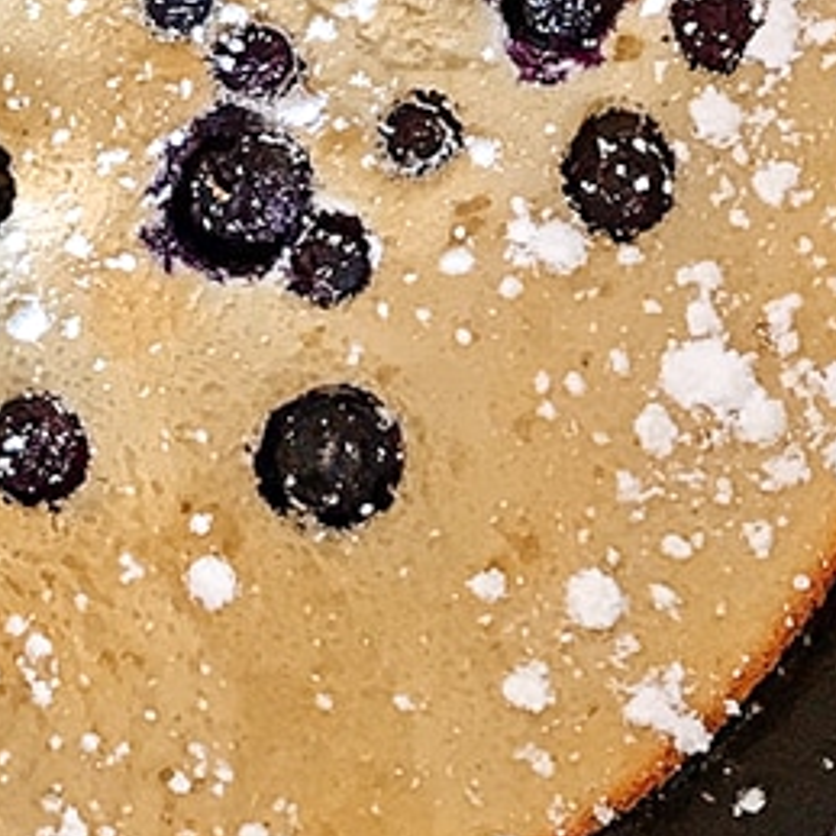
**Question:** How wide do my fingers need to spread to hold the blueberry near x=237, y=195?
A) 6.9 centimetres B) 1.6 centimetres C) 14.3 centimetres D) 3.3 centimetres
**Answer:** B

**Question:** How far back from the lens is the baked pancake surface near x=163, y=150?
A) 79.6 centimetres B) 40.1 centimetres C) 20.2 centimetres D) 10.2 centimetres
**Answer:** B

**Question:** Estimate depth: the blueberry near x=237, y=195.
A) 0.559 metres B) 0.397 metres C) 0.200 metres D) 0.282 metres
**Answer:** B

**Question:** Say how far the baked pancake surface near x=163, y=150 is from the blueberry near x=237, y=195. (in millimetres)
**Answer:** 9 millimetres

